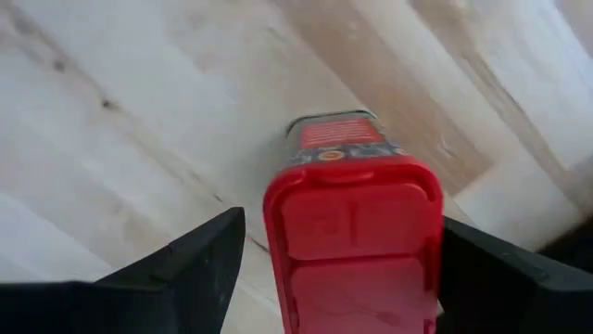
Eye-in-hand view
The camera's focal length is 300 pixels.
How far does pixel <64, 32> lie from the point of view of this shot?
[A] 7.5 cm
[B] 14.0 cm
[B] 14.0 cm
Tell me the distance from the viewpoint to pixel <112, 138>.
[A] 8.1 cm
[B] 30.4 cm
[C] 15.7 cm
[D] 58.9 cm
[C] 15.7 cm
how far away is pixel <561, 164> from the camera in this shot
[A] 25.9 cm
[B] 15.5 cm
[B] 15.5 cm
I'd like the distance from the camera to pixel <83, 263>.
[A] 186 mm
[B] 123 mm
[A] 186 mm
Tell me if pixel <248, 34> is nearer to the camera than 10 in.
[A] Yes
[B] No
[A] Yes
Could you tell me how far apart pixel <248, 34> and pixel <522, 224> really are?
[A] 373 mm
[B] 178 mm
[B] 178 mm
